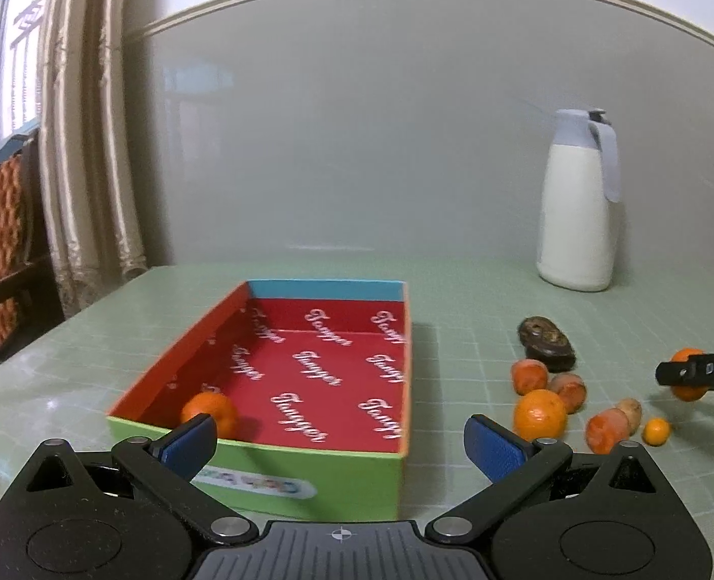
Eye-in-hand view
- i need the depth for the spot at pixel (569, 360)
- around 12.2 inches
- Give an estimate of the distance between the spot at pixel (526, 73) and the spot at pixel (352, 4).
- around 12.8 inches
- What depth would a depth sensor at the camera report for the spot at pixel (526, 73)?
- around 20.9 inches
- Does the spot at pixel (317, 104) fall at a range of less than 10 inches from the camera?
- no
